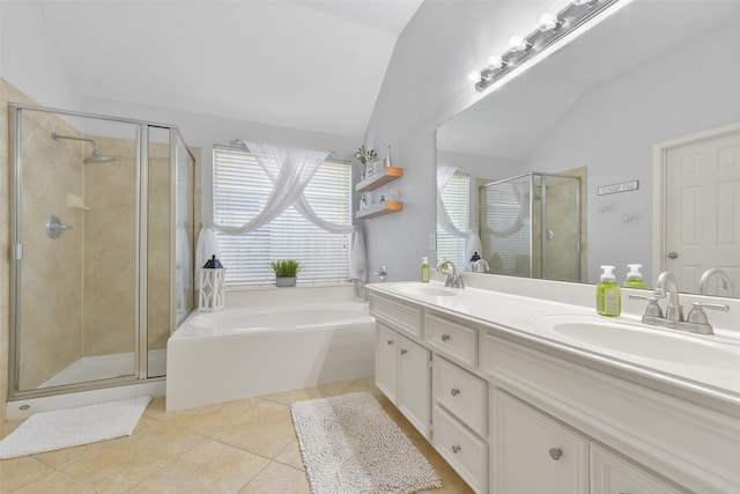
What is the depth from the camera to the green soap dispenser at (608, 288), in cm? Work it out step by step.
Edge pixels: (608, 265), (608, 316)
True size across the line of sight ~ 17.1 cm
Apparent size = 316 - 265 = 51 px
Focal length ~ 320 px
Distance from the camera = focal length * true size / apparent size = 320 * 17.1 / 51 = 107.3 cm
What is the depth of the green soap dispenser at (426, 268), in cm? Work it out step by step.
Edge pixels: (425, 256), (425, 282)
True size across the line of sight ~ 17.8 cm
Apparent size = 282 - 256 = 26 px
Distance from the camera = focal length * true size / apparent size = 320 * 17.8 / 26 = 219.1 cm
